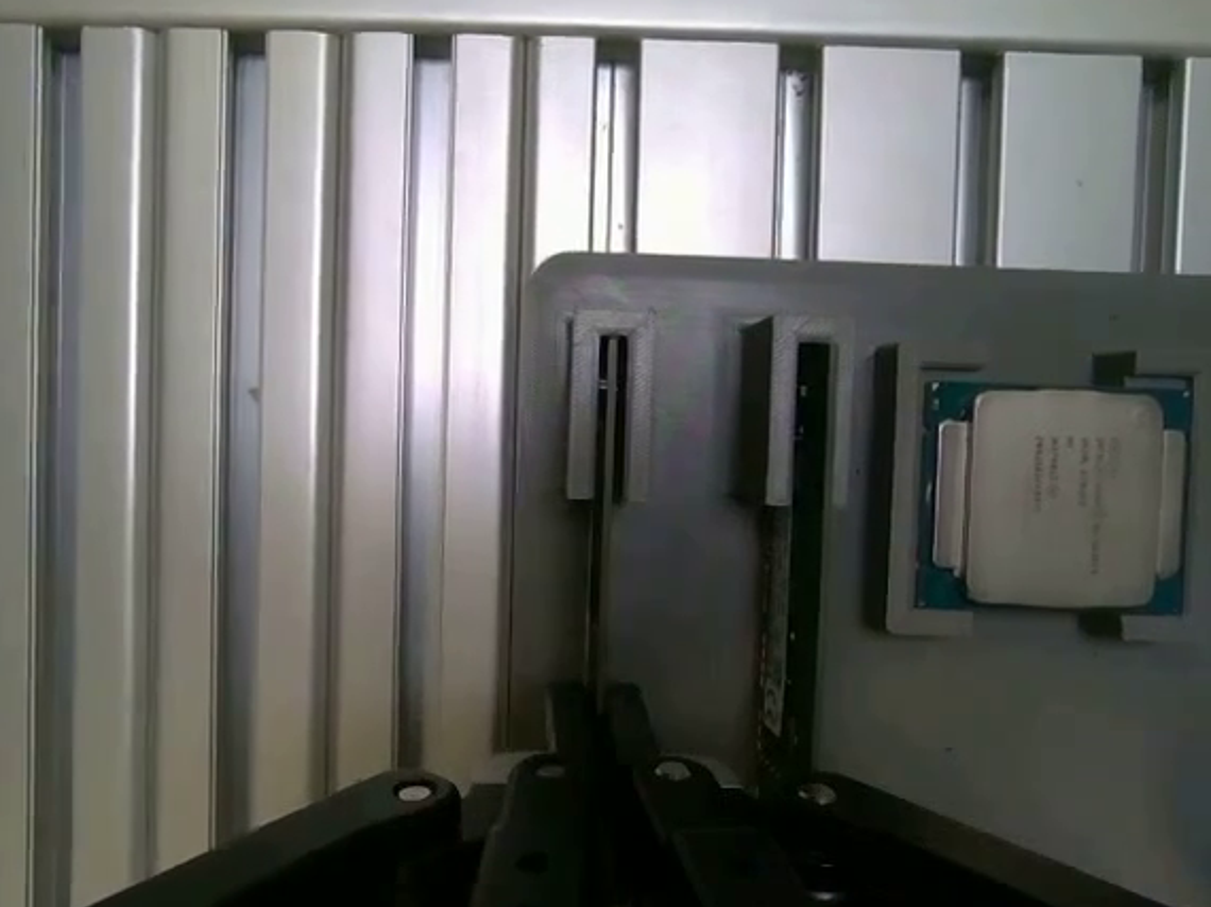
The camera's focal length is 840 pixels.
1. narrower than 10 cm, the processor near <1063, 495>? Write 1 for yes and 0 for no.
1
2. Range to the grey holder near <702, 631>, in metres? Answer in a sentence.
From where the picture was taken, the grey holder near <702, 631> is about 0.174 m away.
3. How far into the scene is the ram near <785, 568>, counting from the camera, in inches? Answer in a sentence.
In this image, the depth of the ram near <785, 568> is roughly 6.3 in.
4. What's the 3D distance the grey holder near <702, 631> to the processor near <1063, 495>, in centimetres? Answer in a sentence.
The direct distance between the grey holder near <702, 631> and the processor near <1063, 495> works out to 7.5 cm.
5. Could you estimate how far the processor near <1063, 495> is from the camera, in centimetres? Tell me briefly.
The processor near <1063, 495> sits 16.1 cm from the camera.
